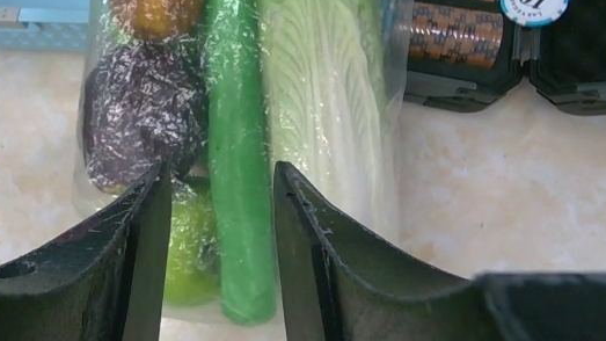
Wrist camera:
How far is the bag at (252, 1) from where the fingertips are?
14.8 cm, roughly.
